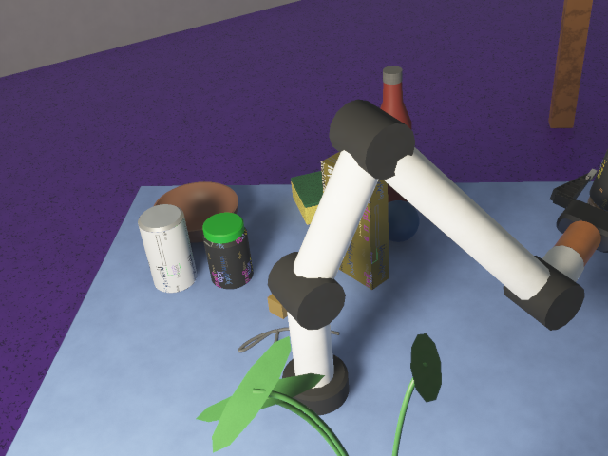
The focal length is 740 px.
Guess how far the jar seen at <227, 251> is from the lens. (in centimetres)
105.1

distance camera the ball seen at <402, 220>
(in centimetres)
111.6

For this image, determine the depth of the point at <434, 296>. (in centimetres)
105.2

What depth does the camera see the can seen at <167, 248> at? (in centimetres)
105.0

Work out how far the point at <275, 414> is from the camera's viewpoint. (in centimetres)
90.6

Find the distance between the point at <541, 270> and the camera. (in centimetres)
83.6

